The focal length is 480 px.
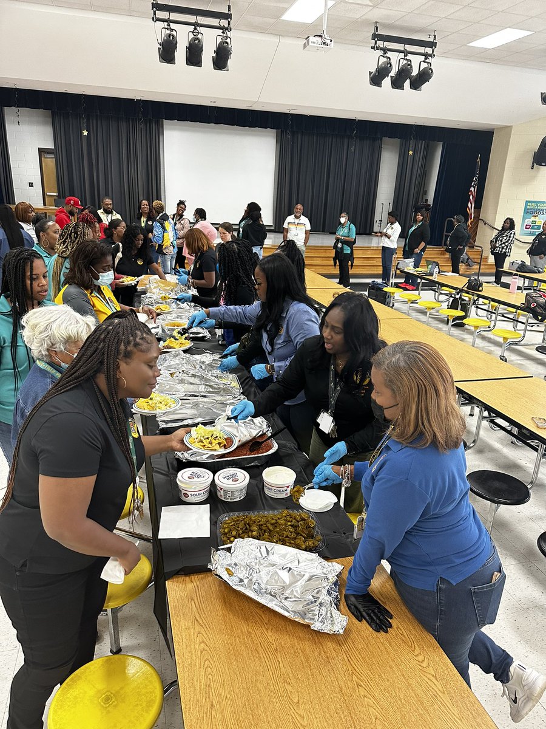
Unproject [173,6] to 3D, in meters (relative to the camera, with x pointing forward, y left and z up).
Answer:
(5.82, 1.21, 4.32)

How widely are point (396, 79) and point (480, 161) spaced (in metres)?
6.76

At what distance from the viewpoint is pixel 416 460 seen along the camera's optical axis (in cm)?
124

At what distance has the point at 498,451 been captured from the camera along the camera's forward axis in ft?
12.5

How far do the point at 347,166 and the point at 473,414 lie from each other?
9299 millimetres

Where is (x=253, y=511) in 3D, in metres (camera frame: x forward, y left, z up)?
(1.65, 0.07, -0.50)

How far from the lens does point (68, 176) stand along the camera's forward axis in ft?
33.5

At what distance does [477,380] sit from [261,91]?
7.51m

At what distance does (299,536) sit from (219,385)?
1309 mm

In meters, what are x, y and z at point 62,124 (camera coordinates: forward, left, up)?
(9.84, 4.30, 4.90)

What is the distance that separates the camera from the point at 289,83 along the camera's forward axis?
27.8 ft

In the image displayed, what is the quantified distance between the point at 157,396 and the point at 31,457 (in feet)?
4.34

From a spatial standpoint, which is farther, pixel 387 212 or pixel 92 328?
pixel 387 212

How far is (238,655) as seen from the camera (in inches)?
46.7

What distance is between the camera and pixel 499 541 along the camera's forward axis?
2773mm

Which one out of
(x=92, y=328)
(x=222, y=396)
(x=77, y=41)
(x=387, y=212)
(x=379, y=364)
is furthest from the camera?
(x=387, y=212)

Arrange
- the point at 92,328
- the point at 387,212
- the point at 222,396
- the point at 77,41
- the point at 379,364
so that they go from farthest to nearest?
1. the point at 387,212
2. the point at 77,41
3. the point at 222,396
4. the point at 92,328
5. the point at 379,364

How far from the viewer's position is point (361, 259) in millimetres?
12219

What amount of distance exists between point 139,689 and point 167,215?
7.26 metres

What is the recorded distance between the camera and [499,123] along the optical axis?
10.7 m

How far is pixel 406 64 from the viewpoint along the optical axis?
686 centimetres

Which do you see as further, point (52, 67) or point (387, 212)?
point (387, 212)
